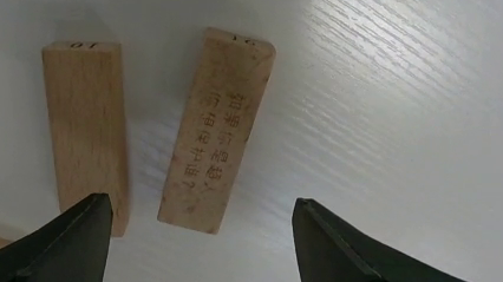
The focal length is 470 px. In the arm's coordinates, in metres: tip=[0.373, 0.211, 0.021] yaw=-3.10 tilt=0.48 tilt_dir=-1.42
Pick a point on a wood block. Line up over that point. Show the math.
Wood block: pixel (236, 64)
Where the gripper would land: (202, 176)
Gap right in the image ~ 0.012 m
Gap up in the image ~ 0.043 m
Image right, in the arm's axes = (cos(yaw), sin(yaw)) = (cos(-3.10), sin(-3.10)) = (-0.999, -0.042)
Image up, in the arm's axes = (-sin(yaw), cos(yaw)) = (0.042, -0.999)
Move = gap right * image right + gap up * image up = 0.012 * (-0.999, -0.042) + 0.043 * (0.042, -0.999) = (-0.010, -0.043) m
New position = tip + move = (0.373, 0.211) + (-0.010, -0.043) = (0.363, 0.168) m
Distance to move = sqrt((-0.010)**2 + (-0.043)**2) = 0.044 m
Already lined up (within 0.02 m)? 0.044 >= 0.02, so no
